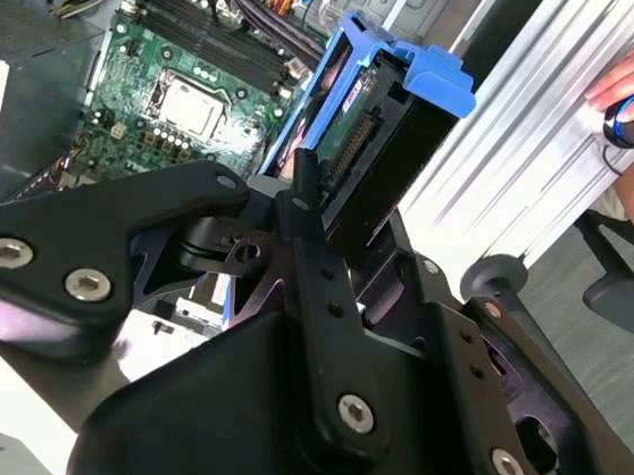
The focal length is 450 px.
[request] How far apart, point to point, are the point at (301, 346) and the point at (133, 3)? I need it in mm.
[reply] 393 mm
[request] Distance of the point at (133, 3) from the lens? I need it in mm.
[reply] 366 mm
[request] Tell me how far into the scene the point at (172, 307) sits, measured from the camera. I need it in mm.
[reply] 380 mm
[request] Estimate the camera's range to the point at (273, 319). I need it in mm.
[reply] 84 mm
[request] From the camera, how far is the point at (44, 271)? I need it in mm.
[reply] 65 mm
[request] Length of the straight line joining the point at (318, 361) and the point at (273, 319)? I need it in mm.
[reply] 16 mm
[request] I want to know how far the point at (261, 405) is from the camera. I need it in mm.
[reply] 68 mm
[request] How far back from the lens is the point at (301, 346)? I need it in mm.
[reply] 75 mm
